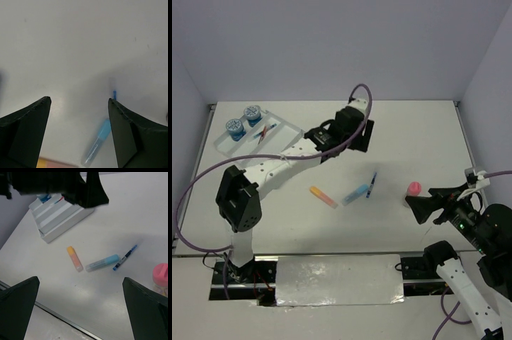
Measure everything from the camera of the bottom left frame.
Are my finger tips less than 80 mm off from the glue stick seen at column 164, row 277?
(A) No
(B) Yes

A

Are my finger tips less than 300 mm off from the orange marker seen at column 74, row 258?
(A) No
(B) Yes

A

